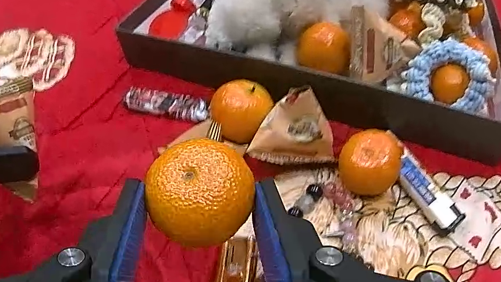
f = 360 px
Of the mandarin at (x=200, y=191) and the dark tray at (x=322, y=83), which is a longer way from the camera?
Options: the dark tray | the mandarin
the dark tray
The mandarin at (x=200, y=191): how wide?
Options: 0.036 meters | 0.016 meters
0.036 meters
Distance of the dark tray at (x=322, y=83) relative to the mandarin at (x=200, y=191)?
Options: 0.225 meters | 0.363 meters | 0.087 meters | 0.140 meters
0.140 meters
